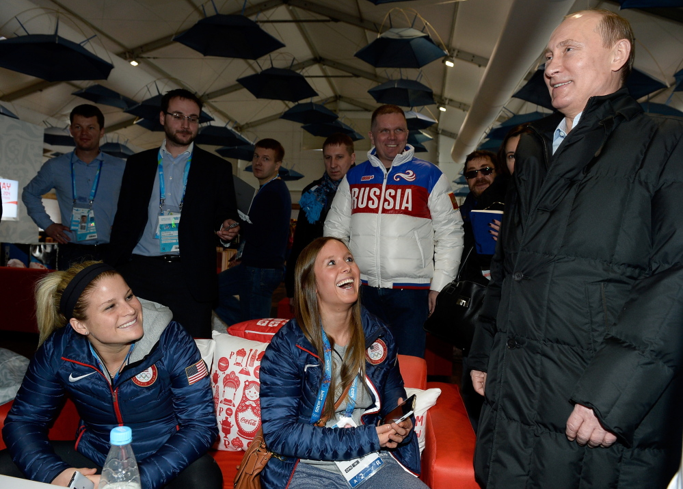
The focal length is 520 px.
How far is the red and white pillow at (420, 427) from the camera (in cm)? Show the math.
Edges: (406, 387), (421, 452)
True size ≈ 24.0 cm
Size in pixels = sqrt((421 - 406)^2 + (452 - 387)^2) = 67 px
Distance from the camera = focal length * true size / size in pixels = 520 * 24.0 / 67 = 186.3 cm
